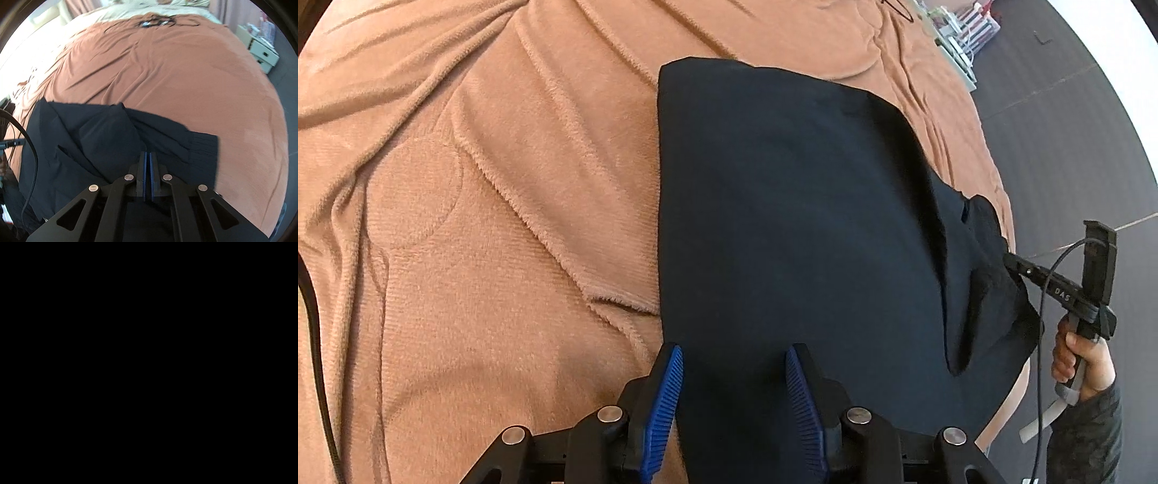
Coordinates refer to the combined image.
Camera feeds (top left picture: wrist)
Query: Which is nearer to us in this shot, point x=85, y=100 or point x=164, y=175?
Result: point x=164, y=175
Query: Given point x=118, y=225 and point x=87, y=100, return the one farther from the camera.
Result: point x=87, y=100
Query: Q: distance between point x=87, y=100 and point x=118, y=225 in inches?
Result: 9.9
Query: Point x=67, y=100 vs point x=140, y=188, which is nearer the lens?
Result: point x=140, y=188
